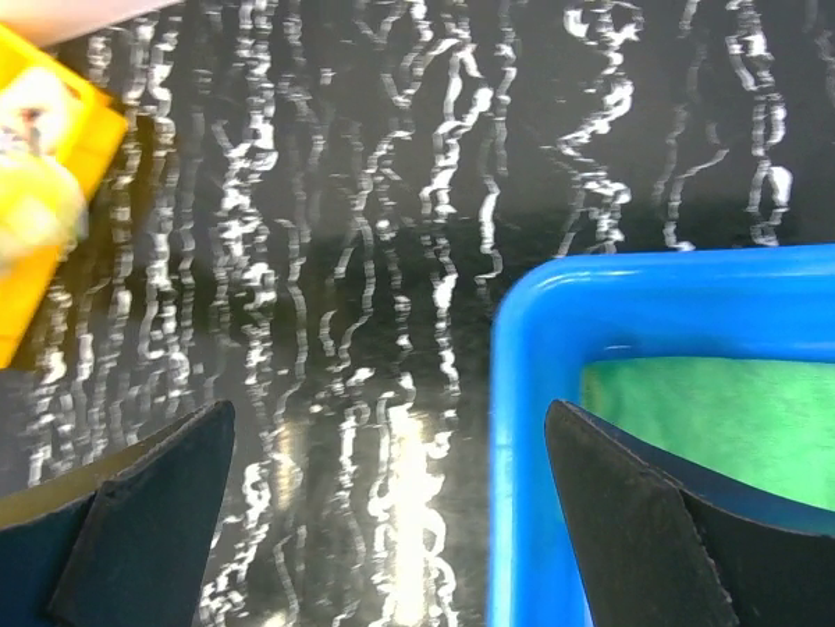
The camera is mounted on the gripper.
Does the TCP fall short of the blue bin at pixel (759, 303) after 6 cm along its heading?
Yes.
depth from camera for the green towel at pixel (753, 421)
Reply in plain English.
Close to 33.7 cm.
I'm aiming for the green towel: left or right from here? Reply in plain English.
Looks like right.
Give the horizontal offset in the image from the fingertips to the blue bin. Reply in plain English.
From here, 18.8 cm right.
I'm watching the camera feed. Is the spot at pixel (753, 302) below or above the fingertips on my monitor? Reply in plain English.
The spot at pixel (753, 302) appears above the fingertips in the shot.
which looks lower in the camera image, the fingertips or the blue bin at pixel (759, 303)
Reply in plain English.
The fingertips are lower in the camera image.
